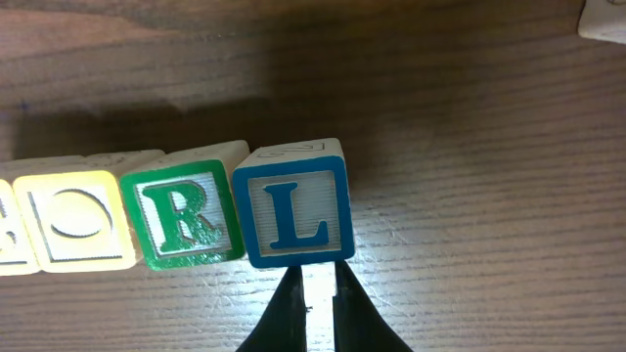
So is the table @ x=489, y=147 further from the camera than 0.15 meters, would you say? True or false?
false
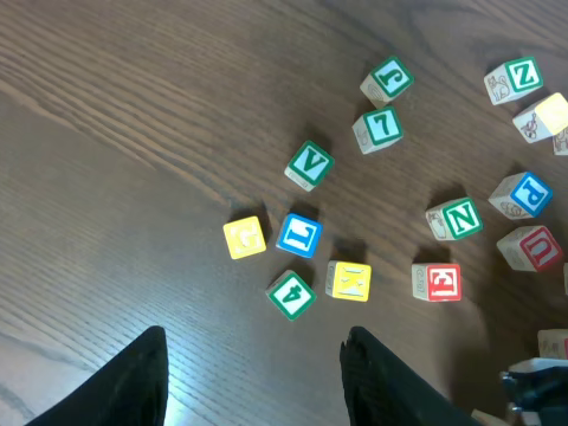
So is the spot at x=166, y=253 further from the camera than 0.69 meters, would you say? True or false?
false
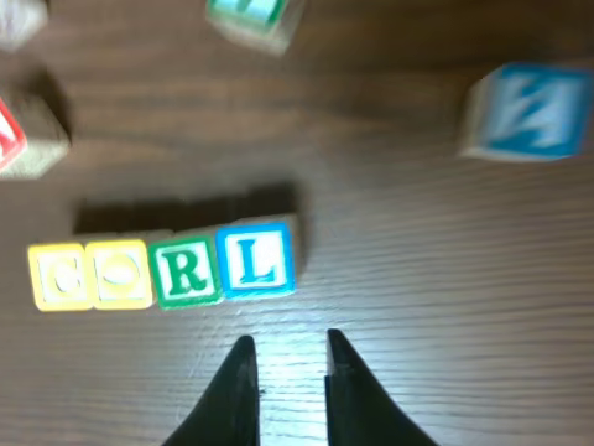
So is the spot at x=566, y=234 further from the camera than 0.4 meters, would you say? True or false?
false
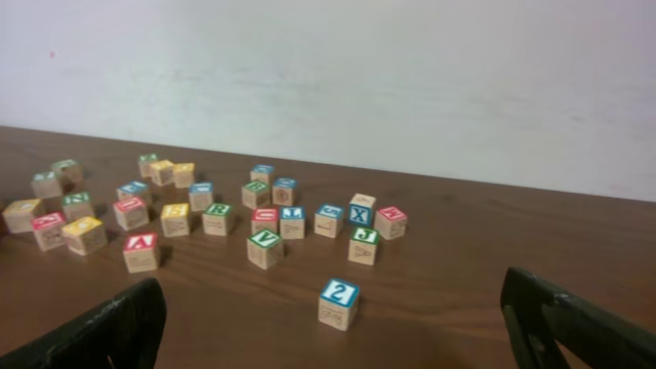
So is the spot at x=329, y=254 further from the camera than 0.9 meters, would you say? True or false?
false
